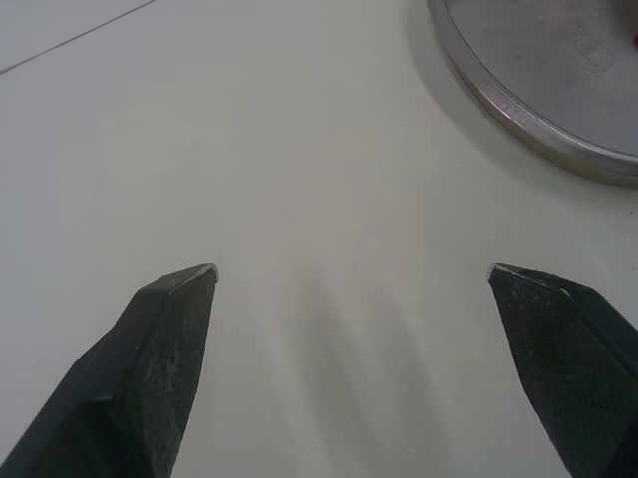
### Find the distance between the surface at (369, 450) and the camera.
About 14.0 centimeters

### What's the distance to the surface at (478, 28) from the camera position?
About 19.7 centimeters

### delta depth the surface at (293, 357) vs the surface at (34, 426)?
About 10.3 centimeters

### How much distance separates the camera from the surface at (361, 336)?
About 15.6 centimeters

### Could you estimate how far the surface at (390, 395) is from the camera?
About 14.6 centimeters

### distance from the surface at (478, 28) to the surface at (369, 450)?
About 20.2 centimeters

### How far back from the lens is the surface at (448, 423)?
About 13.8 centimeters

